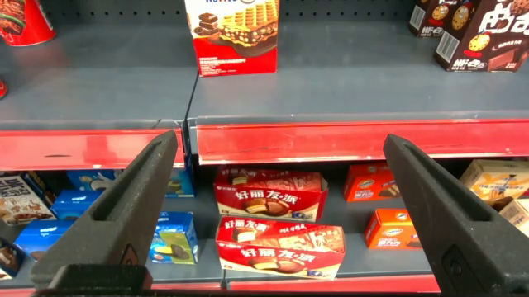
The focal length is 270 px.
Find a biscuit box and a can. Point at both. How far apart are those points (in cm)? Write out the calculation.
Biscuit box: pixel (291, 248), depth ≈ 46.2 cm
Can: pixel (26, 29), depth ≈ 37.8 cm
Difference in the image plane ≈ 50.6 cm
Depth difference = 46.2 - 37.8 = 8.4 cm
Distance = √(difference in the image plane² + depth difference²) = √(50.6² + 8.4²) = 51.3 cm
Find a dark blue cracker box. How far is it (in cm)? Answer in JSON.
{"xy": [43, 232], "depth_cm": 45.3}
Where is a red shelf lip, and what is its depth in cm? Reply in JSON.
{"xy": [61, 149], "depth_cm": 25.3}
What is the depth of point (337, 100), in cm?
28.2
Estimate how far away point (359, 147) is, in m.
0.268
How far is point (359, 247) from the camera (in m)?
0.568
